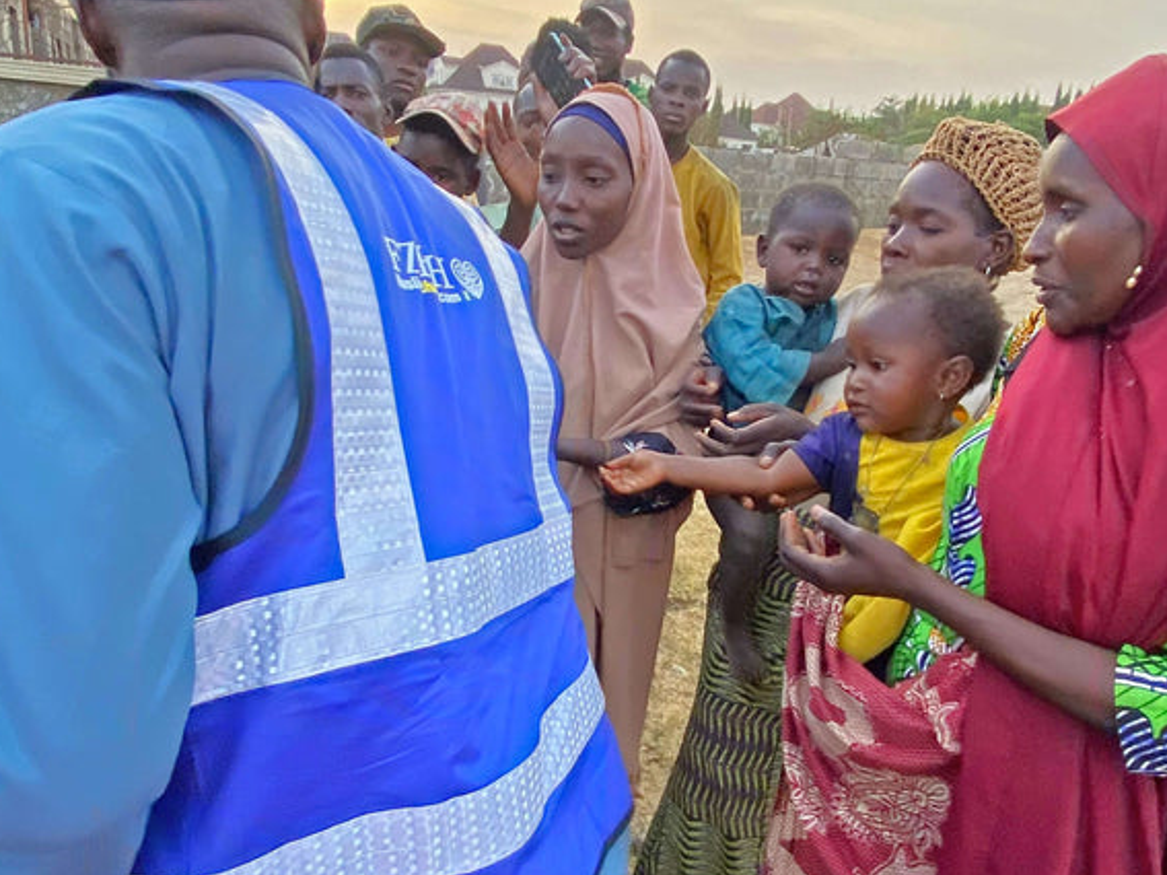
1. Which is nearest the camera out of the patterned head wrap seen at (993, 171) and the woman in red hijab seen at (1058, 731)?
woman in red hijab
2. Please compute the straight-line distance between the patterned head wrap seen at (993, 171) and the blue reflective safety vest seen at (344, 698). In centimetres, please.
138.8
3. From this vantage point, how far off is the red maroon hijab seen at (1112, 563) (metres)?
1.330
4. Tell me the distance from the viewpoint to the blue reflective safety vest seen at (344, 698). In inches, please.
35.6
